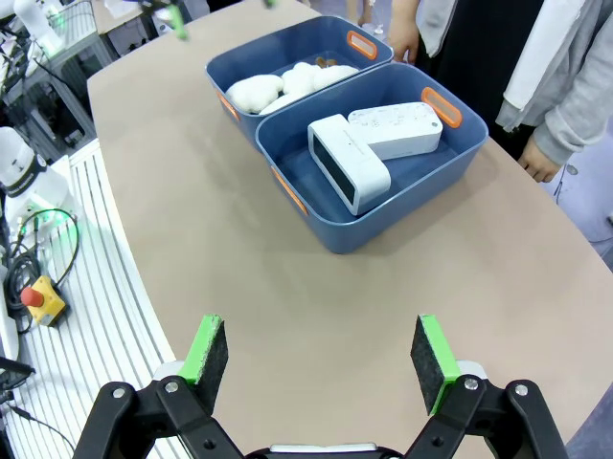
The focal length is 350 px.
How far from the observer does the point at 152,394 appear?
0.092 meters

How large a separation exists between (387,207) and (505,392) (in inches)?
12.07

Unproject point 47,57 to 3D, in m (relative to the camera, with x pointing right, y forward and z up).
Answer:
(-1.271, 1.190, 0.867)

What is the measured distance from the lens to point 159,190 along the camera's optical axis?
1.734 ft

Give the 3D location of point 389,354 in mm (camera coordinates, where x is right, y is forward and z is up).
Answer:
(96, 388, -141)

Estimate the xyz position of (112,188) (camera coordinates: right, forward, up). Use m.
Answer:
(-0.344, 0.542, 0.082)

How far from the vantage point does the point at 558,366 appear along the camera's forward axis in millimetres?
351

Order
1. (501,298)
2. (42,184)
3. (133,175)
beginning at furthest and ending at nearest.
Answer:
(42,184) > (133,175) > (501,298)

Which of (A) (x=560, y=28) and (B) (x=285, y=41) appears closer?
(A) (x=560, y=28)

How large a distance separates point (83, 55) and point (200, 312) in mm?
2483

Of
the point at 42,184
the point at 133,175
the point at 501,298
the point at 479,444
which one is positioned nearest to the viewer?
the point at 479,444

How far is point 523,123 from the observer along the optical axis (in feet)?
1.863

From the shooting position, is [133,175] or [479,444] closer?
[479,444]

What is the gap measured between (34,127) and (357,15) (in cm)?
216.5

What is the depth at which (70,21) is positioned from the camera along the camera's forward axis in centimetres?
141.0

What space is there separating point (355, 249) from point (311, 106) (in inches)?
8.23

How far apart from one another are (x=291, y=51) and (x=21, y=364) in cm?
80.8

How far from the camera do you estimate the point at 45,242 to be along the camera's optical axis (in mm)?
685

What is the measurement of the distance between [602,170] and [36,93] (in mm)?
3587

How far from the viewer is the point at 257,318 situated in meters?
0.422

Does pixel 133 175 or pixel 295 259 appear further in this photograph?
pixel 133 175

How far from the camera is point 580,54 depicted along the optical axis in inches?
15.10

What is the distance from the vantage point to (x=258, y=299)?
0.433 m
